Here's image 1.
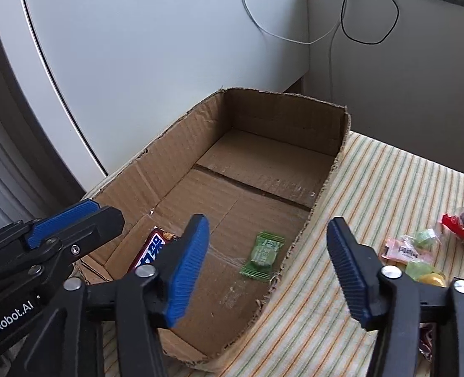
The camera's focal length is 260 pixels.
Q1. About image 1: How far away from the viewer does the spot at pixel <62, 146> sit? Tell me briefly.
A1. About 26.9 cm from the camera.

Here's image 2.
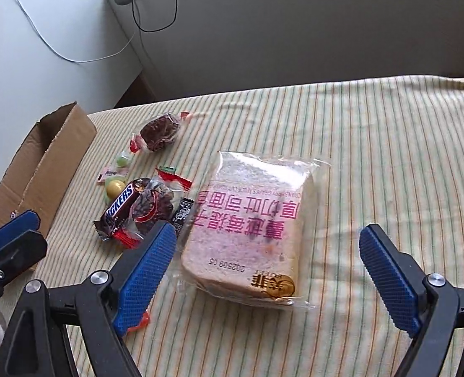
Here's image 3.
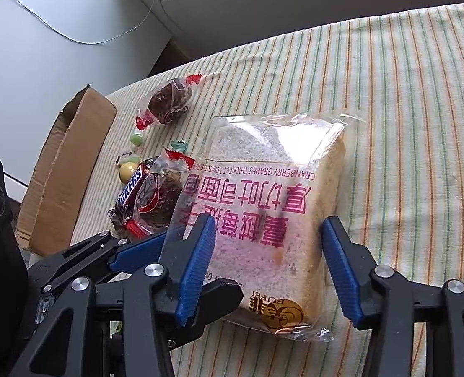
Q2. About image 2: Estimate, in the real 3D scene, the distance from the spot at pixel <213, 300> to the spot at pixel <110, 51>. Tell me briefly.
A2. Best guess: 77.8 cm.

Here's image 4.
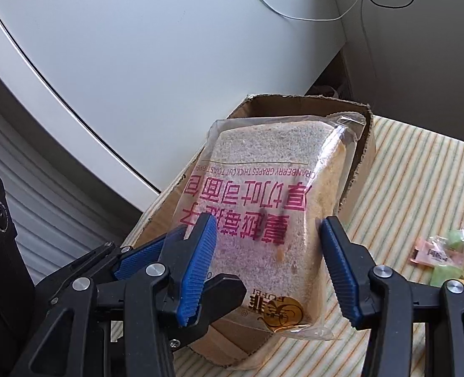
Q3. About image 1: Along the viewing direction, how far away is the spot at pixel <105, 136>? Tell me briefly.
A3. Roughly 32.1 cm from the viewpoint.

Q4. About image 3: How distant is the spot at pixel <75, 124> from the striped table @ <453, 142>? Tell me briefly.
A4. Estimated: 40.4 cm.

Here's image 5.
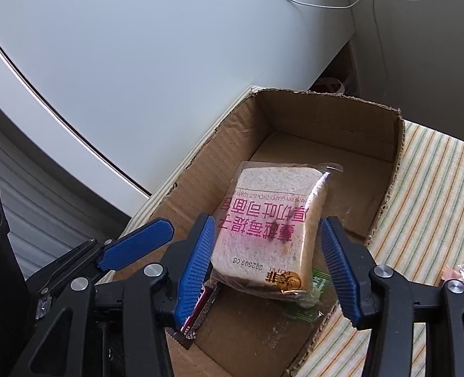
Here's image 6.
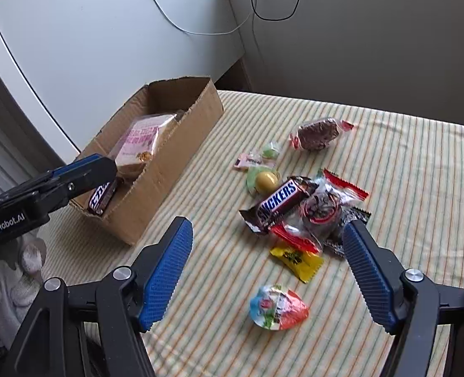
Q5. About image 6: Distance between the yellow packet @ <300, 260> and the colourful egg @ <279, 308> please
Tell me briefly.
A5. Around 5.1 cm.

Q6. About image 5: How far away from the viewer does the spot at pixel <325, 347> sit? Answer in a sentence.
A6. It's roughly 16.5 cm from the lens.

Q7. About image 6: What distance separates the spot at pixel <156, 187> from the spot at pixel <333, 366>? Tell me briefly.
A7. Around 26.7 cm.

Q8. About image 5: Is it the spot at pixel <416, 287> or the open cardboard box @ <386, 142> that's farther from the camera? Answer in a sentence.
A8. The open cardboard box @ <386, 142> is further.

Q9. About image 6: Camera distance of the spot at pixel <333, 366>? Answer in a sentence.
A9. The spot at pixel <333, 366> sits about 16.2 cm away.

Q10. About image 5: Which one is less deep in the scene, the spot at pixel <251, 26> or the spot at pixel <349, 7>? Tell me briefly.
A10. the spot at pixel <251, 26>

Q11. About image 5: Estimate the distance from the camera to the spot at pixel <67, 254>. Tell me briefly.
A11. Roughly 17.0 cm.

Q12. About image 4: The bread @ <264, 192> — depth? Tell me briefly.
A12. Estimated at 11.6 cm.

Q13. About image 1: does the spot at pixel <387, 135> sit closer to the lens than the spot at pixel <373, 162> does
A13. No

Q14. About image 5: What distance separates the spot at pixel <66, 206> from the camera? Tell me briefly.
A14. 40.2 cm from the camera.

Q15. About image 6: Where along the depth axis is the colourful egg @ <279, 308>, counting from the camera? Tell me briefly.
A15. Around 19.4 cm.

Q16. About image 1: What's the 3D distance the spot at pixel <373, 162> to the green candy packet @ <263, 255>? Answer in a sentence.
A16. They're about 16.3 cm apart.

